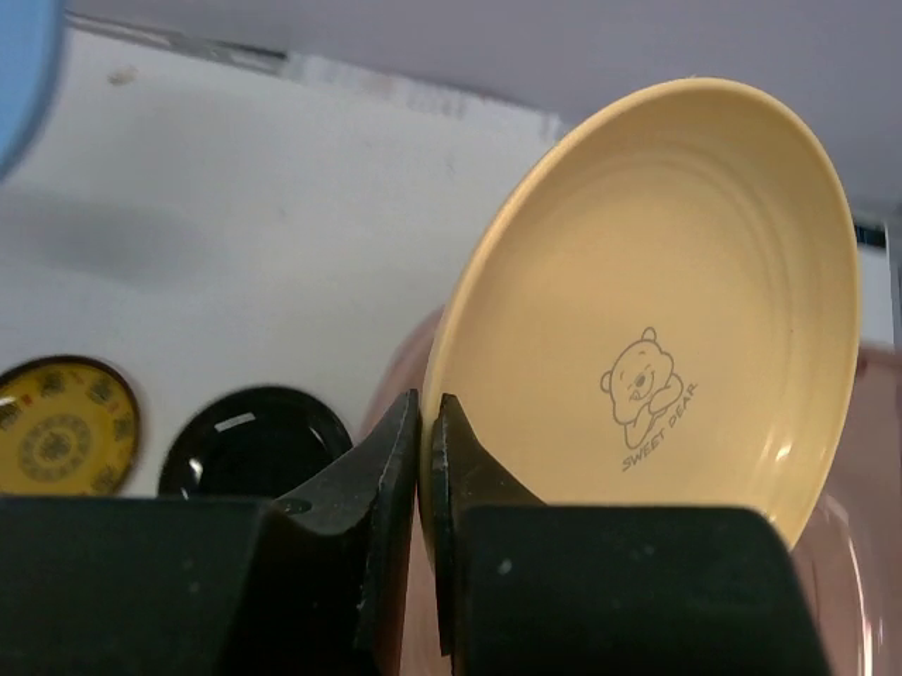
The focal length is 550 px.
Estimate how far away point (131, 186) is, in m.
0.546
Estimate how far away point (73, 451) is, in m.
0.437
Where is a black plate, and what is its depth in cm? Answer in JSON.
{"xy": [258, 442], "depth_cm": 44.0}
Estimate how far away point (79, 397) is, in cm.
45.5
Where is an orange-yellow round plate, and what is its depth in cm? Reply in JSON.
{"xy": [646, 345], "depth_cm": 20.5}
